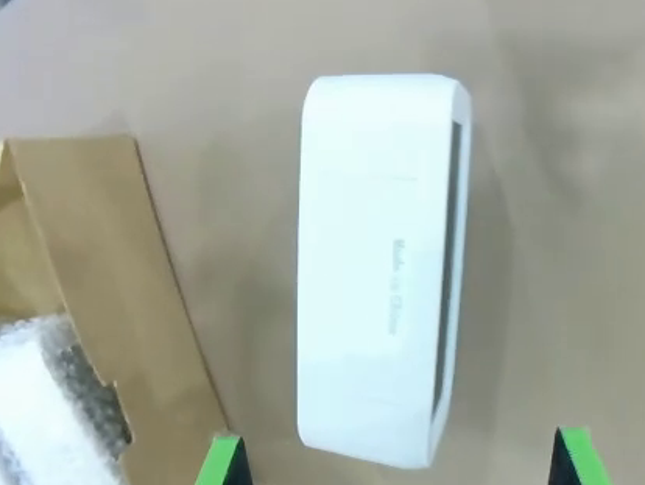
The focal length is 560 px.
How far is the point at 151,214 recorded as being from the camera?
0.282 meters

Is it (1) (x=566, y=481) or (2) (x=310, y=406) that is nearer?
(1) (x=566, y=481)

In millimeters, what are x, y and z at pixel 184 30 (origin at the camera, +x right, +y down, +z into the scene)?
(-71, -106, 267)

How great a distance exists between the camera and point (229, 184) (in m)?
0.269

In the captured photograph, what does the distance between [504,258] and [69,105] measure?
0.249 metres

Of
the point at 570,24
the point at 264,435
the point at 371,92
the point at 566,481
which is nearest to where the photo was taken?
the point at 566,481

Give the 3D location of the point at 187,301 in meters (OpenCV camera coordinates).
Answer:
(-0.070, 0.030, 0.287)

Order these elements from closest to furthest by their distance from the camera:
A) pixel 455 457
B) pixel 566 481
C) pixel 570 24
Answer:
1. pixel 566 481
2. pixel 570 24
3. pixel 455 457

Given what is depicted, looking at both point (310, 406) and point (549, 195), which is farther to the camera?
point (549, 195)

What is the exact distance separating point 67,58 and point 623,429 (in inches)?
13.79

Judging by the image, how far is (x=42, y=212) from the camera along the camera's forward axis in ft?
0.692

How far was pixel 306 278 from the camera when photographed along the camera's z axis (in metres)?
0.183

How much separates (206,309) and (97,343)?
0.240ft

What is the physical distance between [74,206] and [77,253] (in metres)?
0.021

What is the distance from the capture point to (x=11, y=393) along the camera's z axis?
0.235 metres

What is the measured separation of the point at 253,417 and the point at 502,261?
0.490 feet

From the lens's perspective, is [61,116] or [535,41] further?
[61,116]

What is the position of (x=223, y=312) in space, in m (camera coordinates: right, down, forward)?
(-0.050, 0.034, 0.280)

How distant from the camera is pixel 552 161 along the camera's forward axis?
8.55 inches

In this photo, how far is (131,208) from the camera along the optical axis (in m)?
0.269

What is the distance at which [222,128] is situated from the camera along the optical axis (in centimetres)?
26.7

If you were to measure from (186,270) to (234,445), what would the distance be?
165 mm

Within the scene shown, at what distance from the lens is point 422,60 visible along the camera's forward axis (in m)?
0.230
